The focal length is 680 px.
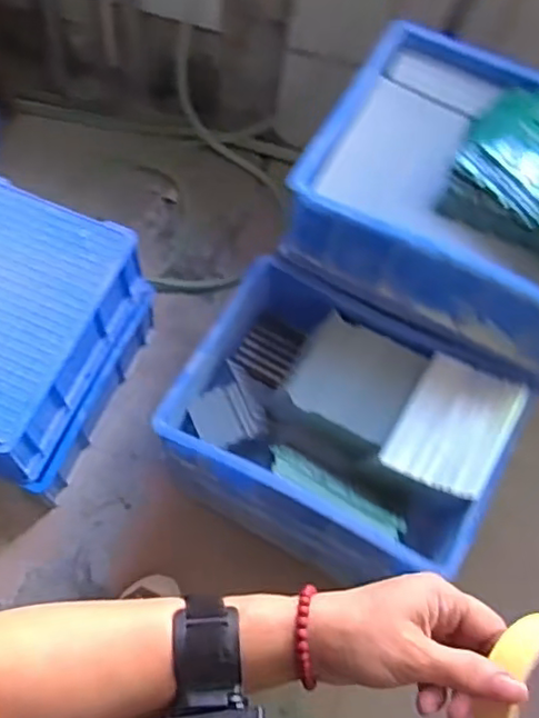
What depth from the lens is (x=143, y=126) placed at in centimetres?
171.5

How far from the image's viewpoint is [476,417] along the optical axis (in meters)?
1.040

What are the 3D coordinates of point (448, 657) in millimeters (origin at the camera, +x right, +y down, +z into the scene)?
(91, 153, 348)

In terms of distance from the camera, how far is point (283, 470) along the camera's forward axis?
99.8cm

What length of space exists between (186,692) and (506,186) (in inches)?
30.99

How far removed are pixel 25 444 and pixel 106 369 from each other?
22.6cm

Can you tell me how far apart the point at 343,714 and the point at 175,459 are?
60.0cm

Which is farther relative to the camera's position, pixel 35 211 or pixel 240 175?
pixel 240 175

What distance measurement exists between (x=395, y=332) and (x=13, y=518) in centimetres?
84.5

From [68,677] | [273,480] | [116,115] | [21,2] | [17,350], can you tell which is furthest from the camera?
[116,115]

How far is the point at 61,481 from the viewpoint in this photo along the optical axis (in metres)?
1.338

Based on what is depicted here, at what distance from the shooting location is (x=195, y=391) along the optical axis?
3.485 feet

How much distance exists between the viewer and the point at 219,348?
42.60 inches

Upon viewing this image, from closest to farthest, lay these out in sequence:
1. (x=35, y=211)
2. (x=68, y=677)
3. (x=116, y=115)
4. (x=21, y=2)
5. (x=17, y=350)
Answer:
(x=68, y=677)
(x=17, y=350)
(x=35, y=211)
(x=21, y=2)
(x=116, y=115)

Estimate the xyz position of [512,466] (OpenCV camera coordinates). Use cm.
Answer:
(68.5, 30.8, 198.6)

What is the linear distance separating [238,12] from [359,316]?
794mm

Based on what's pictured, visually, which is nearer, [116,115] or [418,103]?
[418,103]

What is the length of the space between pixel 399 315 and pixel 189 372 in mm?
334

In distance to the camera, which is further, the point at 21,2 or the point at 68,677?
the point at 21,2

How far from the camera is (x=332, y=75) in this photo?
1498 millimetres

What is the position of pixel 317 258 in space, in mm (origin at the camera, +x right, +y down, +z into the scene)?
(71, -151, 1075)

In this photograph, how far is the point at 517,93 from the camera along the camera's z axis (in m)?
1.020

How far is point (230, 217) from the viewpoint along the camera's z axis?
164.5 cm
